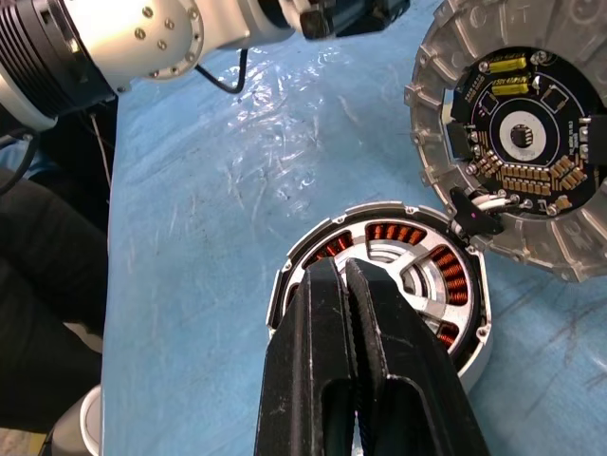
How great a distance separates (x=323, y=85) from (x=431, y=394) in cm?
31.3

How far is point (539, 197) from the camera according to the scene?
119mm

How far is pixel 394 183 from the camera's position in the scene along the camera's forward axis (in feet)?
0.75

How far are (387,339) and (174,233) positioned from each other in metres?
0.26

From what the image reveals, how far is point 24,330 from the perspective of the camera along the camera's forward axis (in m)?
0.54

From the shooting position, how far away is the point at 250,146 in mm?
321

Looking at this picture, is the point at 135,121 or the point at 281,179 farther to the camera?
the point at 135,121

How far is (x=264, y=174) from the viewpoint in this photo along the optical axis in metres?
0.29

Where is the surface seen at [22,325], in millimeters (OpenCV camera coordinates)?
(-407, 139, 541)

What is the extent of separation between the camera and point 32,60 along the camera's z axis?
18.1 cm

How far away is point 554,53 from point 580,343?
4.30 inches

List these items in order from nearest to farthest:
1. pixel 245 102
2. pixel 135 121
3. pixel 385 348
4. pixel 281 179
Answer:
1. pixel 385 348
2. pixel 281 179
3. pixel 245 102
4. pixel 135 121

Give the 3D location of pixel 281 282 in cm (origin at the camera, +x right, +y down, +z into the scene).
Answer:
(-0.8, 2.3, 16.5)

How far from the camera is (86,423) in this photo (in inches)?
12.41

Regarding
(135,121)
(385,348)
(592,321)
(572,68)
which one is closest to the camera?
(385,348)

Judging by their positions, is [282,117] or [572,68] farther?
[282,117]

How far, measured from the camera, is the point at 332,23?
0.556 feet

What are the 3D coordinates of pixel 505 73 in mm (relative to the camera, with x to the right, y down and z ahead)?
(61, -47, 110)

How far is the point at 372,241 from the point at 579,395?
0.310 feet

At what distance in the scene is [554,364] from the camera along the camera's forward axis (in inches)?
5.60

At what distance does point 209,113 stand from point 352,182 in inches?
8.78

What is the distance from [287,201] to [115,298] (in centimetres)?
15.0
